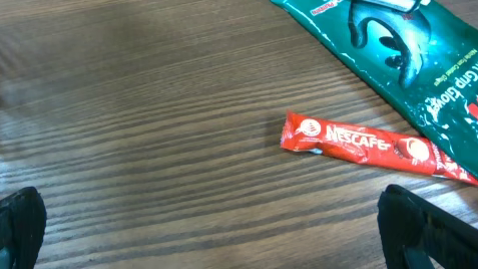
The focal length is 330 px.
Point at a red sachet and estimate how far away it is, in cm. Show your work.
Location: (363, 145)
Edge pixels: (283, 130), (455, 163)
Size in the image = sqrt((455 - 283)^2 + (163 - 130)^2) = 175 px
True size: about 13.2 cm
Distance = focal length * true size / size in the image = 330 * 13.2 / 175 = 24.9 cm
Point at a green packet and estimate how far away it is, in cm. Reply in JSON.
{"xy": [451, 78], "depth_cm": 27.5}
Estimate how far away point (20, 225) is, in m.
0.08
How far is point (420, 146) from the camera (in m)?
0.25
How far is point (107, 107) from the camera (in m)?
0.26
